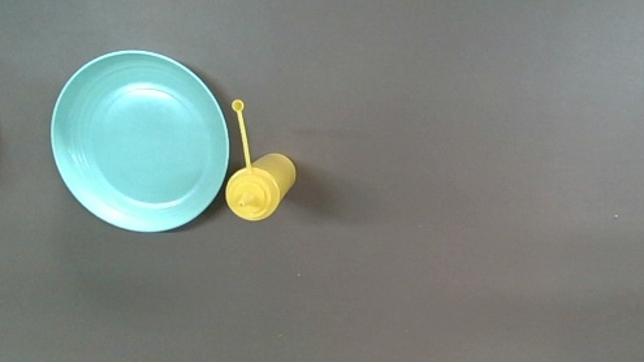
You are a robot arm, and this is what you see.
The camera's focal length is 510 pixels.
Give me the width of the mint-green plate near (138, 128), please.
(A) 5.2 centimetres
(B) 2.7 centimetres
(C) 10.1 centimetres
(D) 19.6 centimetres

(D)

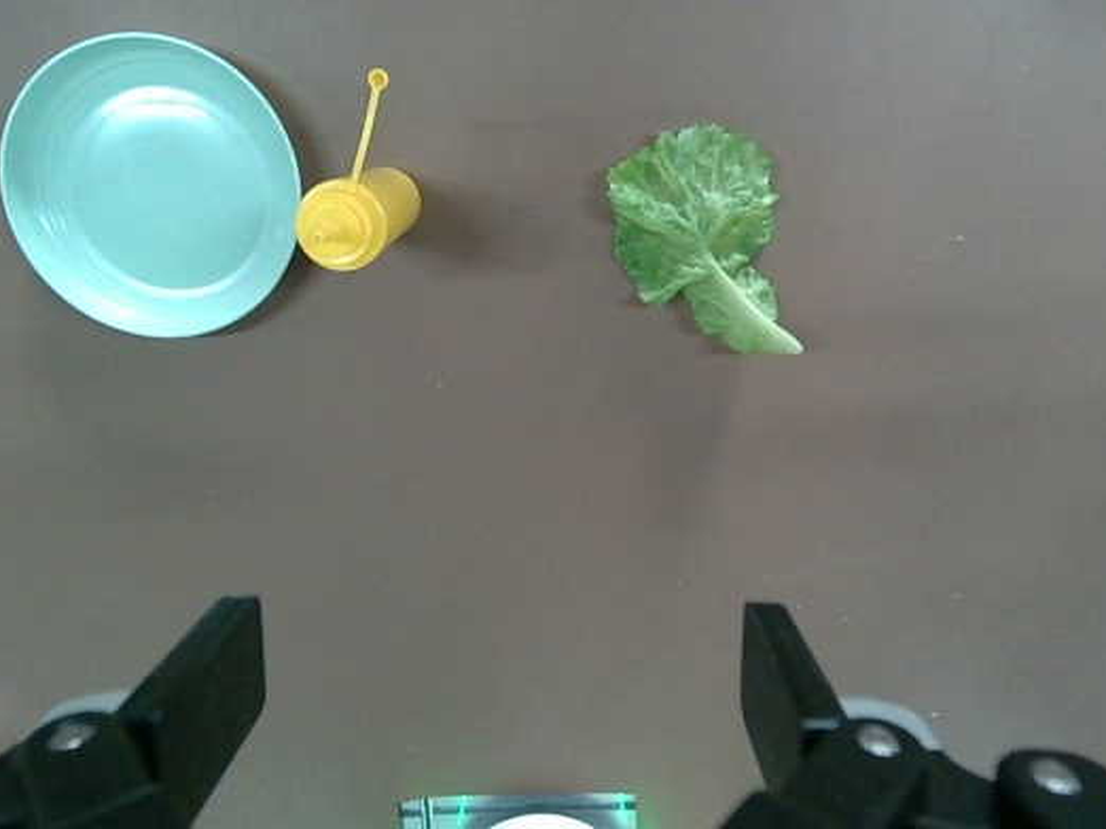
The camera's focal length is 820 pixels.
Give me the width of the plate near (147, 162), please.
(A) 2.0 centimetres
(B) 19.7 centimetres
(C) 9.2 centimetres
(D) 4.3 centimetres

(B)

